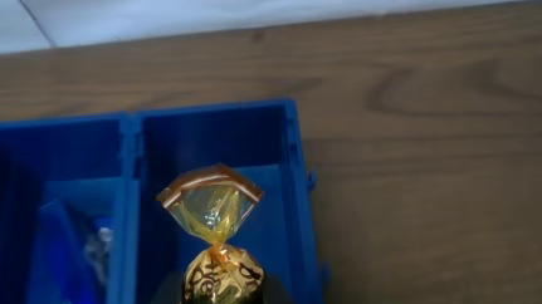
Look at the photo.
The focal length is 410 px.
What distance is the blue plastic three-bin tray seen at (215, 116) from the camera at (inches)? Round it. Number only.
Answer: 10
Using depth, how far is the blue plastic three-bin tray seen at (215, 116) from the spot at (352, 288) (inches)? Round it. Number only.
Answer: 6
How much farther into the scene does the spot at (352, 288) lie than the spot at (238, 279) (inches)? Round it. Number only.
Answer: 8
